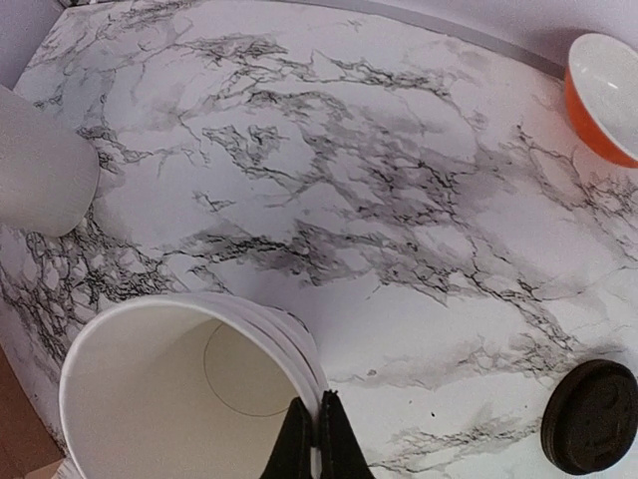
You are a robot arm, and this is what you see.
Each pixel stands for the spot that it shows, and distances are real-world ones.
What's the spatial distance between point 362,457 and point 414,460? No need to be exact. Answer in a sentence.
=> The 3D distance between point 362,457 and point 414,460 comes to 18 centimetres.
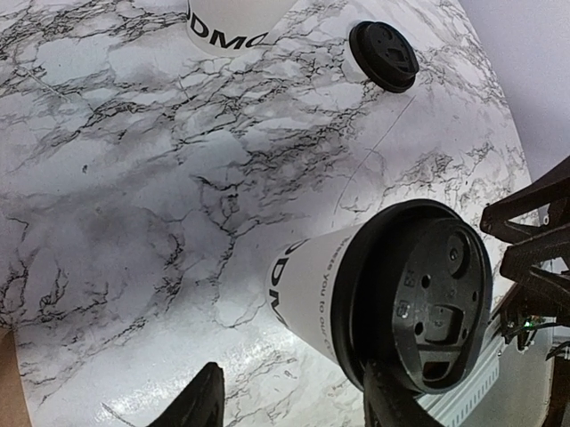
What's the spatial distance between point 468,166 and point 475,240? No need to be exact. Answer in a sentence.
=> The 3D distance between point 468,166 and point 475,240 comes to 28 centimetres.
